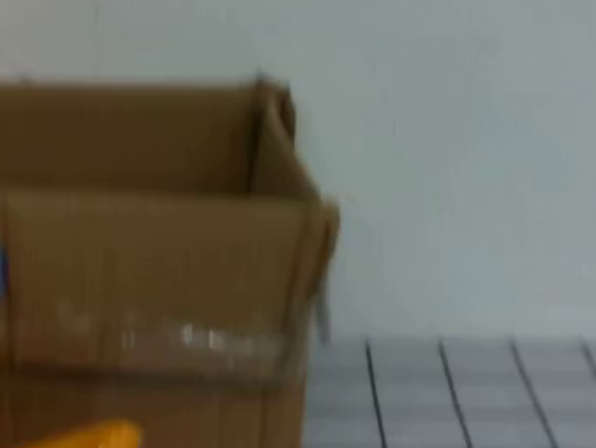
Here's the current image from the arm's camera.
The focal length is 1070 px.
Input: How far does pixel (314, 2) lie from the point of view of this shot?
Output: 23.6 inches.
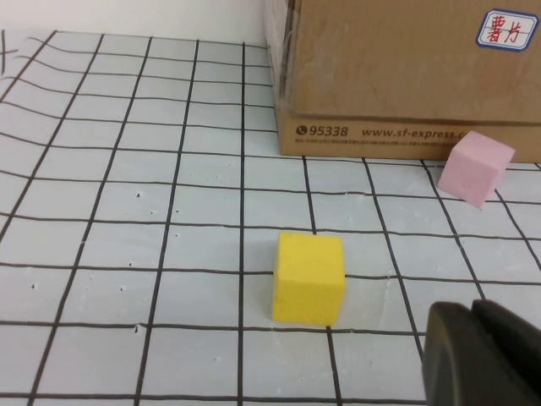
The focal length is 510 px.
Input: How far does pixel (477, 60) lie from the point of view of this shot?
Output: 13.9 inches.
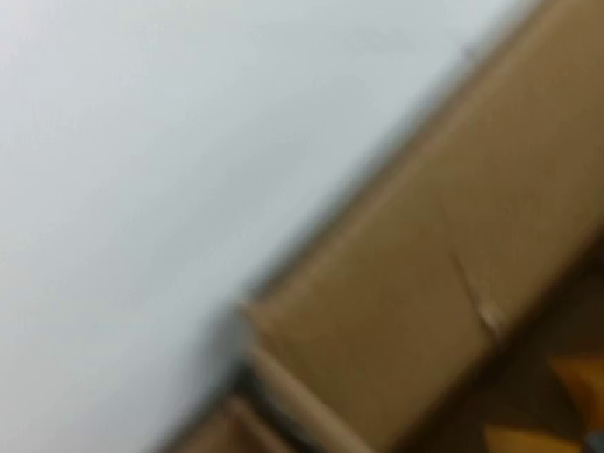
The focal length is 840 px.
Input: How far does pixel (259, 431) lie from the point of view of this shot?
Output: 12.0 inches.
